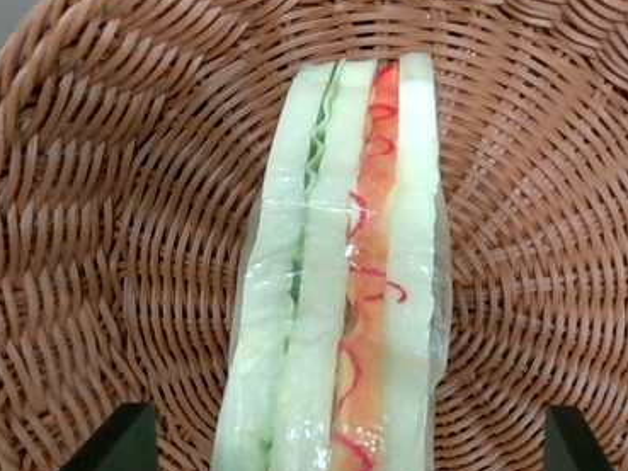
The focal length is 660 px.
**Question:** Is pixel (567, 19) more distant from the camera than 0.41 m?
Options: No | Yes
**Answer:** No

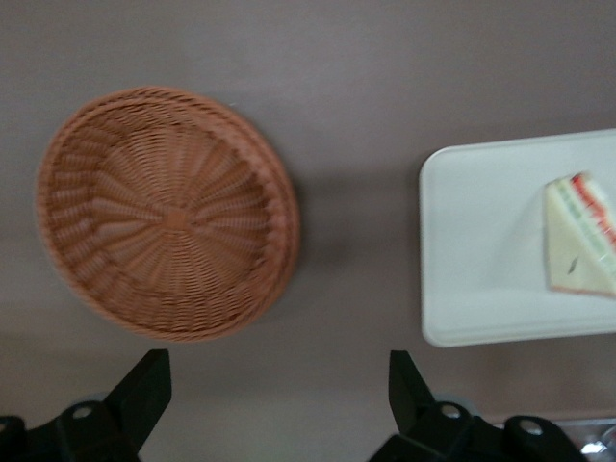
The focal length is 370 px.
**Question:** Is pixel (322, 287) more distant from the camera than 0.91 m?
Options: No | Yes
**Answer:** No

